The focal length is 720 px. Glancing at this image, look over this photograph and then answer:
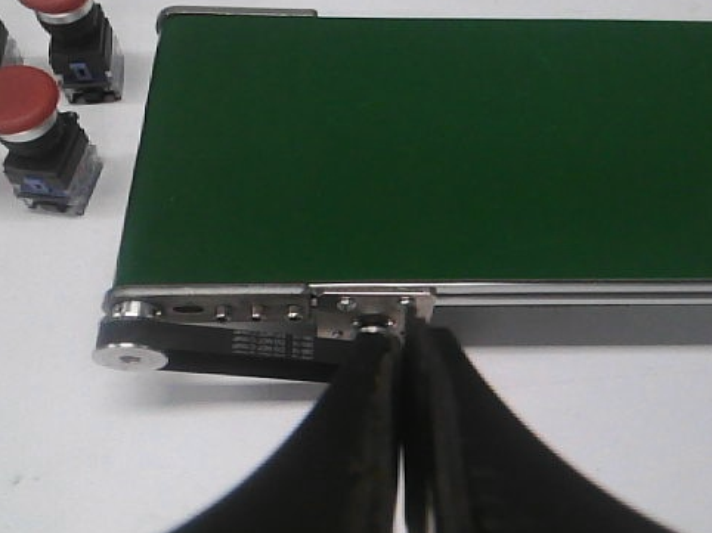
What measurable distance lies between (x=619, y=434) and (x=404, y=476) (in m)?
0.25

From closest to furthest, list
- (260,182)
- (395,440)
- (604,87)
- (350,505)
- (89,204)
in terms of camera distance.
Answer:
(350,505), (395,440), (260,182), (604,87), (89,204)

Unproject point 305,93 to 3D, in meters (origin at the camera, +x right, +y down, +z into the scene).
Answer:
(-0.024, -0.082, 0.340)

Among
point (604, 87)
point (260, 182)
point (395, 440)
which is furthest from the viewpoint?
point (604, 87)

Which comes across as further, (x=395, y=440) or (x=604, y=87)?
(x=604, y=87)

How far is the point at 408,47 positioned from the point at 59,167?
18.1cm

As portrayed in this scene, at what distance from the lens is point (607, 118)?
33.4 cm

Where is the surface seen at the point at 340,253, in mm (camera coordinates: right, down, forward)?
(-6, -6, 301)

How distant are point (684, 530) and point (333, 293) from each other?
0.598 feet

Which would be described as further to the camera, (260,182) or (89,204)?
(89,204)

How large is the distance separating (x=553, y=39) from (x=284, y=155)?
0.496 ft

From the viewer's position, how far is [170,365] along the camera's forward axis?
29.6 cm

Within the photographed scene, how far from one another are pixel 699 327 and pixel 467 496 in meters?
0.33

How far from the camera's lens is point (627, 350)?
0.35 metres

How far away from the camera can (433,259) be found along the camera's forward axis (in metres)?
0.30

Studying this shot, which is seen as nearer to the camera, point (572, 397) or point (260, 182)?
point (260, 182)

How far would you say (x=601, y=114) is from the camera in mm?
335

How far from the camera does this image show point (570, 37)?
357mm

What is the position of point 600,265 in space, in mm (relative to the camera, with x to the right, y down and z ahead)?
(102, -1, 298)

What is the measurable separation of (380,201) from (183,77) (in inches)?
4.53

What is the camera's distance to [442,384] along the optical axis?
0.313 ft

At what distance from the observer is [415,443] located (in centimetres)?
10.7

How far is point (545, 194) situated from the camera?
31.4cm
